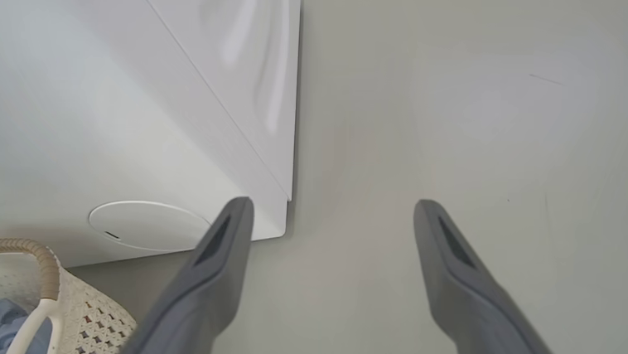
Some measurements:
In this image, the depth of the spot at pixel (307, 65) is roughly 530 mm.
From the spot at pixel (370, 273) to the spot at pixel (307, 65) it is 289 mm.
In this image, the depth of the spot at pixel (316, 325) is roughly 352 mm.
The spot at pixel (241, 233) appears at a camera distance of 92 mm.
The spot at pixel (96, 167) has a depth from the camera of 278 mm.
